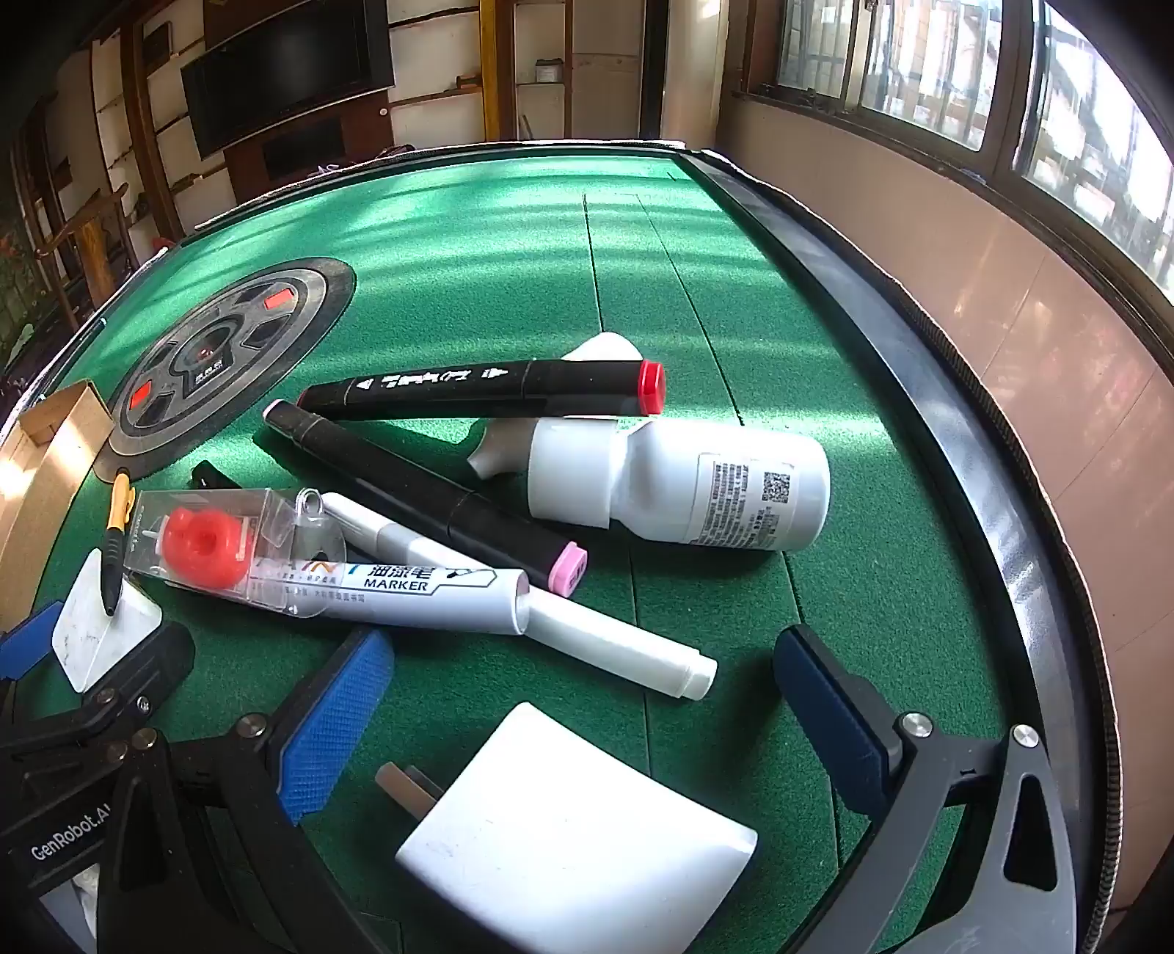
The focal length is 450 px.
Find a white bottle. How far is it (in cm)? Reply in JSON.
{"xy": [679, 481], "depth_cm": 10.8}
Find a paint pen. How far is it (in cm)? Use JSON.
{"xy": [413, 494], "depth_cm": 12.6}
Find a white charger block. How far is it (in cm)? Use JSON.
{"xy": [552, 842], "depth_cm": 6.3}
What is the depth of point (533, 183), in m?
0.362
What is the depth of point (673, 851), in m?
0.061
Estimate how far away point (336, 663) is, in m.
0.085
